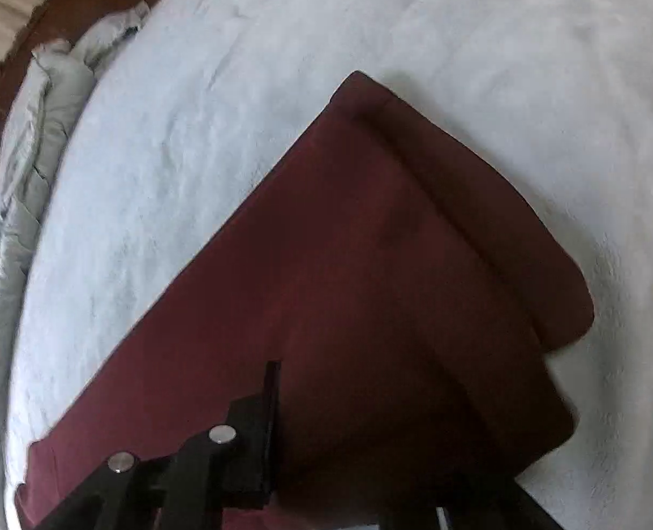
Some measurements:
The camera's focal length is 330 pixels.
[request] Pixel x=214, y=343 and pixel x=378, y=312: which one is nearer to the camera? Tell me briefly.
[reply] Of pixel x=214, y=343 and pixel x=378, y=312, the shallower in depth is pixel x=378, y=312.
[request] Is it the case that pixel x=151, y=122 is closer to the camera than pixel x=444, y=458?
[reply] nope
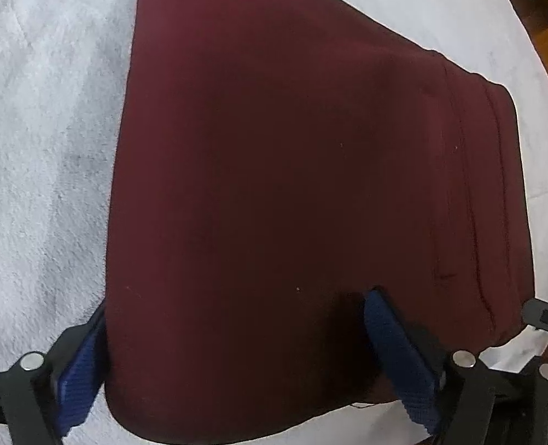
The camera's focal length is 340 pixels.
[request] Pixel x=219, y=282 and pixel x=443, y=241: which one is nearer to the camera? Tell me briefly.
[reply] Of pixel x=219, y=282 and pixel x=443, y=241, the shallower in depth is pixel x=219, y=282.
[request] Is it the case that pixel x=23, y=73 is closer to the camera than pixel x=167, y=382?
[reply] nope
